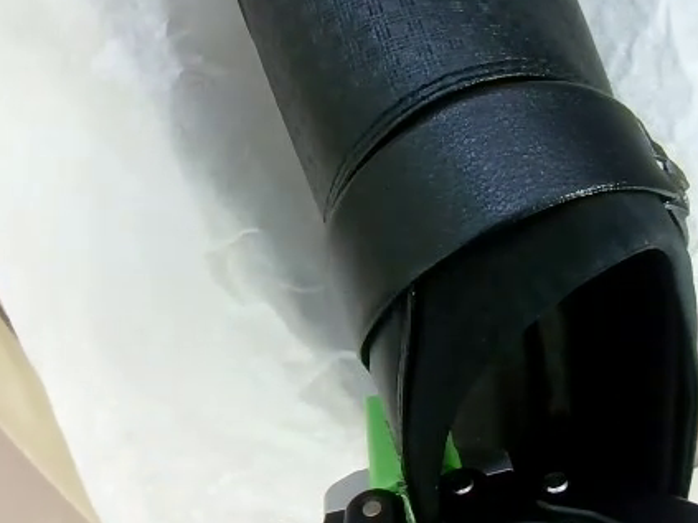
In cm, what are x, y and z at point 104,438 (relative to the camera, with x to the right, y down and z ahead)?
(-9.2, 6.6, 20.5)

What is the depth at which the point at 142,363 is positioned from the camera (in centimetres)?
20.4

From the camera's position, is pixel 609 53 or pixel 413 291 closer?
pixel 413 291

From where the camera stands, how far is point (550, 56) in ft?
0.331

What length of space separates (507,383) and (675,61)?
0.468 ft

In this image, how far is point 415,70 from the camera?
0.324 feet

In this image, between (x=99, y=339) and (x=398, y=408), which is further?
(x=99, y=339)

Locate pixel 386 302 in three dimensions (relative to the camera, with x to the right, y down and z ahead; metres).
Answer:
(0.006, 0.007, 0.098)

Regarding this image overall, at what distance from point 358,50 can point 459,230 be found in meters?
0.039

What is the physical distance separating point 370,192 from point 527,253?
0.029 m

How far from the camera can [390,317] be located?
101 mm

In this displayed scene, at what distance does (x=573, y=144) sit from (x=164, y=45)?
12.2 centimetres

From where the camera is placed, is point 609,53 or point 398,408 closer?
point 398,408

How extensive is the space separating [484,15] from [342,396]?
147 millimetres

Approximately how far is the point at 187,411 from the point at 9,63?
14.0 centimetres

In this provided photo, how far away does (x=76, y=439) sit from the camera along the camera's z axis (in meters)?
0.203

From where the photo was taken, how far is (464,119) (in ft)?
0.310

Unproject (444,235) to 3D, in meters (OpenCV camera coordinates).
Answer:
(0.015, -0.004, 0.091)

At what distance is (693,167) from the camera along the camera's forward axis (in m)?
0.197

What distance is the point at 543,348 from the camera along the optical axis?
0.418 ft

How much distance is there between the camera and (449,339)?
94mm
